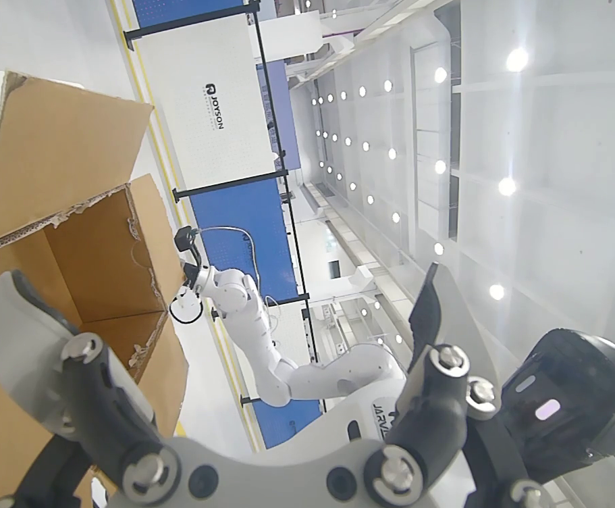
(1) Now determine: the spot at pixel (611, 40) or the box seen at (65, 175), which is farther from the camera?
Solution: the spot at pixel (611, 40)
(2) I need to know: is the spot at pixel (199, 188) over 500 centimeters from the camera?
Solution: no
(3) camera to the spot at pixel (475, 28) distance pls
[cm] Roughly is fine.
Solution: 539 centimeters
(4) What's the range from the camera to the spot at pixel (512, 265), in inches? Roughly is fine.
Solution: 228 inches
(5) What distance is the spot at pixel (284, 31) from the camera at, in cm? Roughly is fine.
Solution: 639 centimeters
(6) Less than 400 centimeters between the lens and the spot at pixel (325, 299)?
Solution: no
